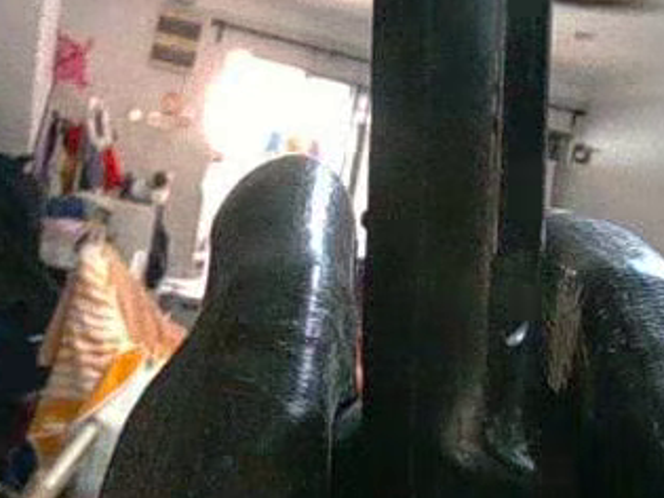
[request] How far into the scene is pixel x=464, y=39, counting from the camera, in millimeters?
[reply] 72 millimeters.
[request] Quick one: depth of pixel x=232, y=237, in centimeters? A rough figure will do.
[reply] Roughly 8 centimeters.
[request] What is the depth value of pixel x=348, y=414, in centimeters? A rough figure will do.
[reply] 8 centimeters from the camera.
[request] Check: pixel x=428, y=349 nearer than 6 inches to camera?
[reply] Yes
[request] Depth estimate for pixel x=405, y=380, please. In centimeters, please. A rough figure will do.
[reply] That's 7 centimeters.
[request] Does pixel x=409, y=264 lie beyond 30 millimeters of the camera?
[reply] Yes
